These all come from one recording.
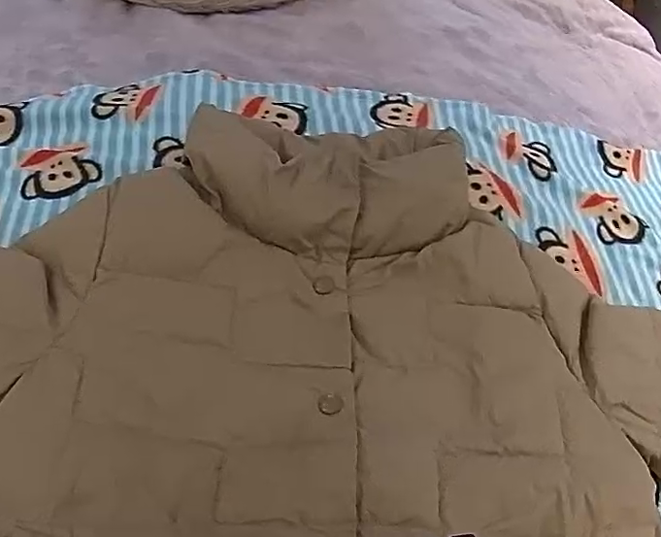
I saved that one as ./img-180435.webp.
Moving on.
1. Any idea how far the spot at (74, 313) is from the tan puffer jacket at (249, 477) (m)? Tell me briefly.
0.179 meters
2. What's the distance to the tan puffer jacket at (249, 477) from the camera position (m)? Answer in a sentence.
The depth is 0.352 meters.
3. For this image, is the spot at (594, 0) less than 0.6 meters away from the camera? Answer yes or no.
No
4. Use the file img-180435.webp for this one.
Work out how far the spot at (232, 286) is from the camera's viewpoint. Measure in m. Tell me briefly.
Maybe 0.445 meters.
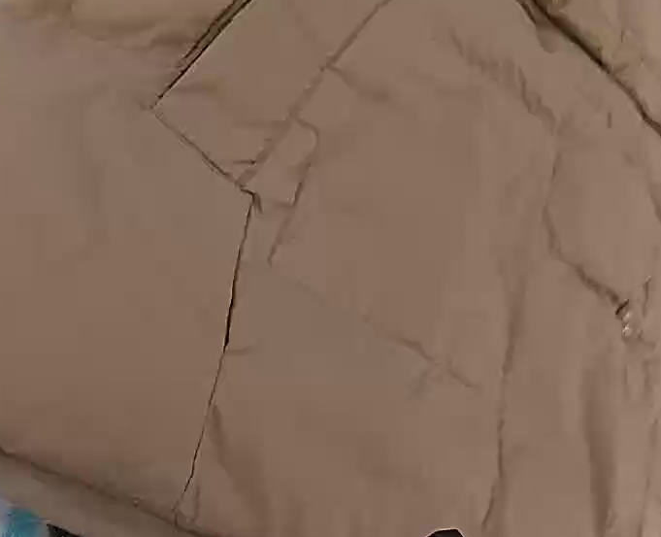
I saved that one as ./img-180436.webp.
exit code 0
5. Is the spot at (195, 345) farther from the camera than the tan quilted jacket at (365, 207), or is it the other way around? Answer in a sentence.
The tan quilted jacket at (365, 207) is the more distant one.
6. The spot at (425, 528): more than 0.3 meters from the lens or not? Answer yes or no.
No
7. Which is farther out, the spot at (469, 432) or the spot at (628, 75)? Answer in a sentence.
The farther one is the spot at (628, 75).
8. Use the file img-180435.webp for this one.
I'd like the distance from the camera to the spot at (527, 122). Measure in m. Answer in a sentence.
I'd say 0.687 meters.
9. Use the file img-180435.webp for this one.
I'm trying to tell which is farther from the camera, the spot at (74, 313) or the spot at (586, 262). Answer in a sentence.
The spot at (586, 262), it's more distant.
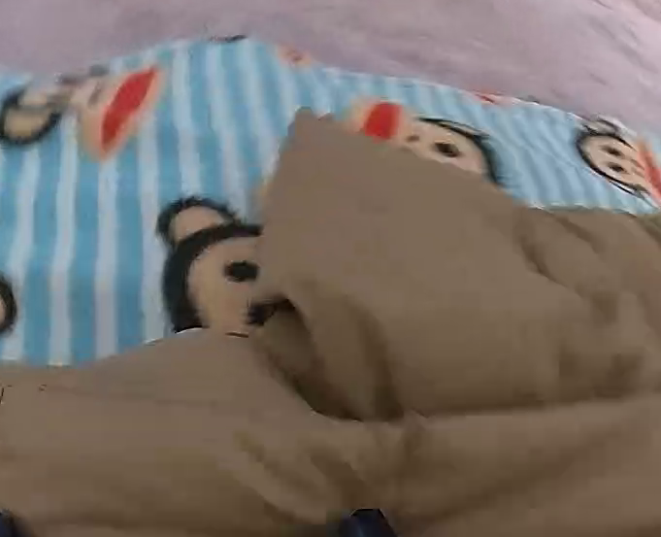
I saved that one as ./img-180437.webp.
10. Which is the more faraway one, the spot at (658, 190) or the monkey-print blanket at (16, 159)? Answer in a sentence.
The spot at (658, 190) lies farther out.
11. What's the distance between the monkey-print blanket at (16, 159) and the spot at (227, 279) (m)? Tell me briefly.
Estimated: 0.099 meters.
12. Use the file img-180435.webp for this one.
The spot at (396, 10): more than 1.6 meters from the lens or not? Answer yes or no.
No
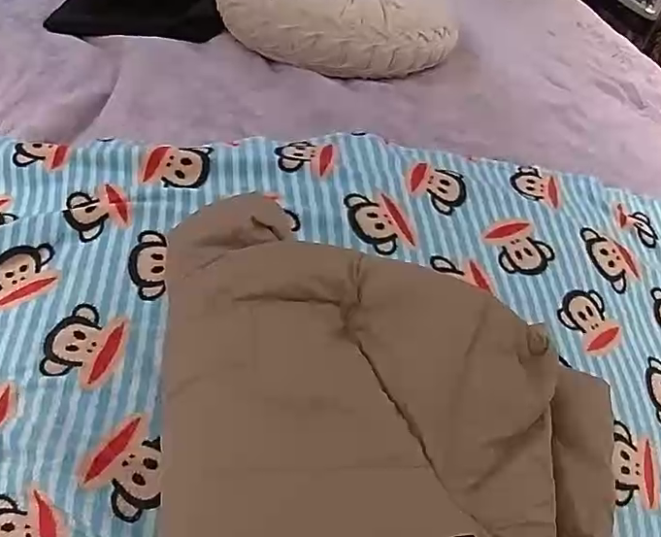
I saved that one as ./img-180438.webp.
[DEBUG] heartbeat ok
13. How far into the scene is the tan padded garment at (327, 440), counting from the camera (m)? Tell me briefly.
Maybe 0.332 meters.
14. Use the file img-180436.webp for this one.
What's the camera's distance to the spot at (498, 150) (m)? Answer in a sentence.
The camera is 0.231 meters from the spot at (498, 150).
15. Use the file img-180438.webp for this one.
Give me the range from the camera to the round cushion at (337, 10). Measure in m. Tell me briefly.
Close to 0.783 meters.
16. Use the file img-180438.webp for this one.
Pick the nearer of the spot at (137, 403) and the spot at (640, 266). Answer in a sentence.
It looks like the spot at (137, 403) is nearer.
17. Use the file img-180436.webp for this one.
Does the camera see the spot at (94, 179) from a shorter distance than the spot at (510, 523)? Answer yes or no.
Yes
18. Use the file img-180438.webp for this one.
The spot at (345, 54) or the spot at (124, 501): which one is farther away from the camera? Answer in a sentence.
The spot at (345, 54) is deeper.
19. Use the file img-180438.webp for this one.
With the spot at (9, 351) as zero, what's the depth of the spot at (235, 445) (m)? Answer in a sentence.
My estimate is -0.114 meters.
